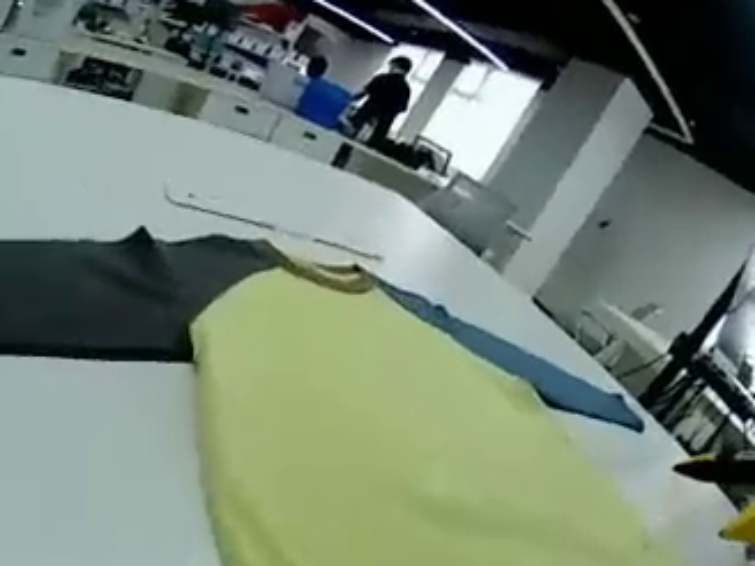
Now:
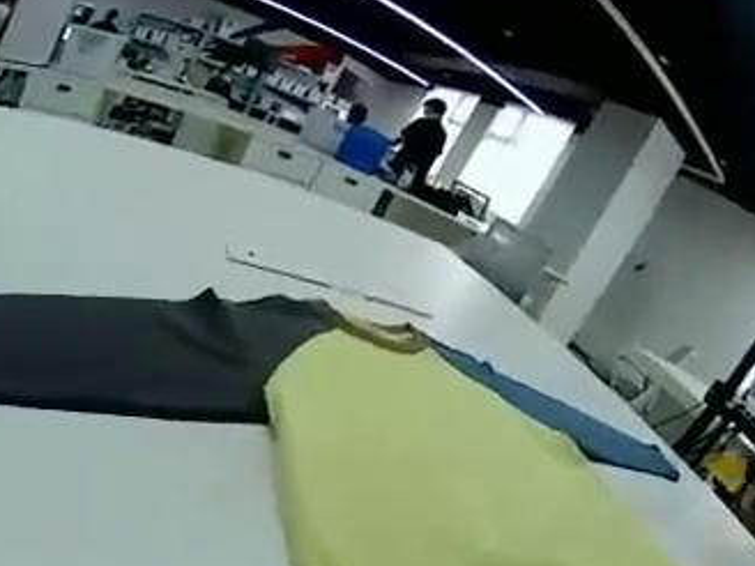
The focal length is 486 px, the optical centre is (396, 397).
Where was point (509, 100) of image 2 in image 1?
[475, 56]
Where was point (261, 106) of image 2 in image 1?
[221, 65]
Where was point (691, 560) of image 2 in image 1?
[658, 514]
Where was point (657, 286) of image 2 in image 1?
[621, 243]
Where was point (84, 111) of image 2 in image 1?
[39, 74]
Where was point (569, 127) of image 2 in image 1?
[535, 84]
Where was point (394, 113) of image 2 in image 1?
[357, 70]
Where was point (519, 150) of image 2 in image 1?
[483, 106]
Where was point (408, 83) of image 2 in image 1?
[372, 41]
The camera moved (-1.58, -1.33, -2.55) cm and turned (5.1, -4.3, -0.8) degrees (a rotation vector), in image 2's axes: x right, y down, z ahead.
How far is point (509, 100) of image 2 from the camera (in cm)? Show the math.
Same point in image 1: (475, 56)
Lens distortion: too large to triangulate
Depth by eye ≈ 541.2 cm
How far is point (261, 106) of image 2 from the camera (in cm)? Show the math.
Same point in image 1: (221, 65)
Lens distortion: too large to triangulate
Depth by eye ≈ 471.2 cm
